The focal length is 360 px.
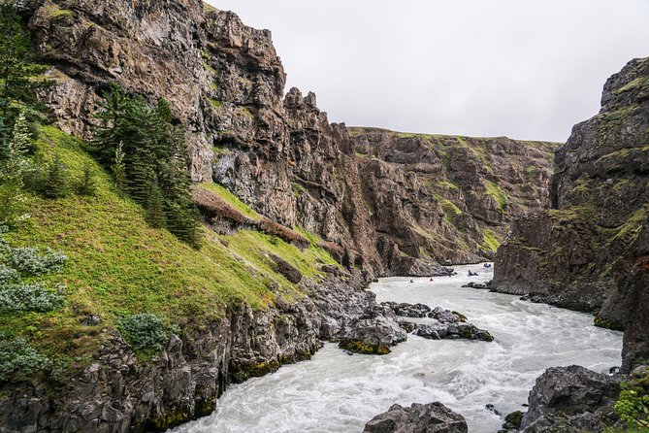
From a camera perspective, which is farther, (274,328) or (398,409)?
(274,328)

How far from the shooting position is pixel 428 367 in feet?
96.3

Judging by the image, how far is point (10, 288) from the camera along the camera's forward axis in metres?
17.4

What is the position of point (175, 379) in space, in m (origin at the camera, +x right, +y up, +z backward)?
(-8.04, -8.74, -19.14)

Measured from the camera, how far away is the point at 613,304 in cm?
4403

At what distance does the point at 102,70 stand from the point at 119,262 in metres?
28.5

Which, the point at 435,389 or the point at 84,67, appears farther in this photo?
the point at 84,67

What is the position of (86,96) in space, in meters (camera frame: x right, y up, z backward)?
(-25.32, 12.76, -37.91)

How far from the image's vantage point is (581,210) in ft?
233

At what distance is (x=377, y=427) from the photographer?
17469mm

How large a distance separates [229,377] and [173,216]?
1419 centimetres

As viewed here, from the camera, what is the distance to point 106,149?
33688mm

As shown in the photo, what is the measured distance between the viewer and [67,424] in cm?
1469

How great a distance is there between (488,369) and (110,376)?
26723 mm

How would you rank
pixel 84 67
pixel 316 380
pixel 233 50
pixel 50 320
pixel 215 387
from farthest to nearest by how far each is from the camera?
pixel 233 50 → pixel 84 67 → pixel 316 380 → pixel 215 387 → pixel 50 320

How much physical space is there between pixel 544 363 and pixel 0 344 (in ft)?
120

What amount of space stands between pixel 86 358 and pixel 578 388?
23732 mm

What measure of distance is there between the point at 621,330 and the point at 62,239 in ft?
180

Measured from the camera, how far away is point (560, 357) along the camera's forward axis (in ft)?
104

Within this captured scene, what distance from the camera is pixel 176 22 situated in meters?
57.4

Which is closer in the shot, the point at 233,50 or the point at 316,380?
the point at 316,380

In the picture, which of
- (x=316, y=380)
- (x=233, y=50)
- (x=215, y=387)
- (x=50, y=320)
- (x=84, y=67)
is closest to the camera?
(x=50, y=320)

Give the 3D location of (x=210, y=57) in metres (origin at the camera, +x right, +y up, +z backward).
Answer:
(-23.61, 32.99, -74.00)
